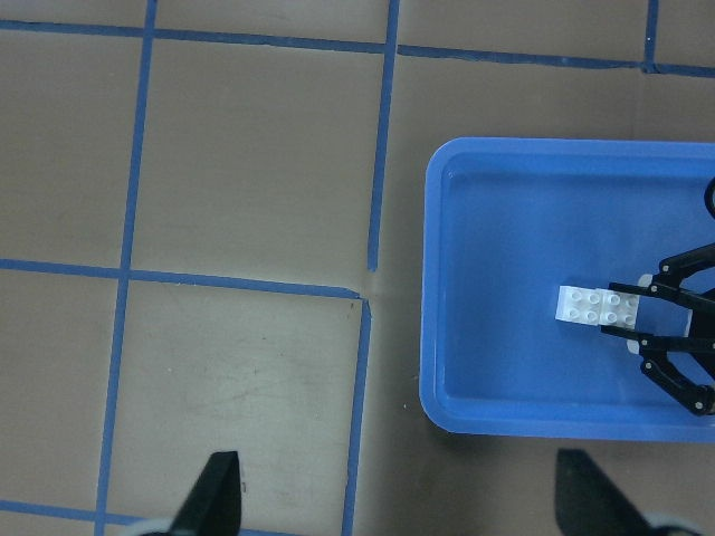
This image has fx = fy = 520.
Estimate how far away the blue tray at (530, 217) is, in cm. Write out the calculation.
Physical span ≈ 26.2 cm
Edges: (566, 436), (573, 141)
Span in the image = sqrt((573 - 566)^2 + (436 - 141)^2) = 295 px
Distance = focal length * physical span / span in the image = 520 * 26.2 / 295 = 46.2 cm
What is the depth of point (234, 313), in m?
0.505
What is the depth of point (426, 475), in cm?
49.2
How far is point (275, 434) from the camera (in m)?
0.499
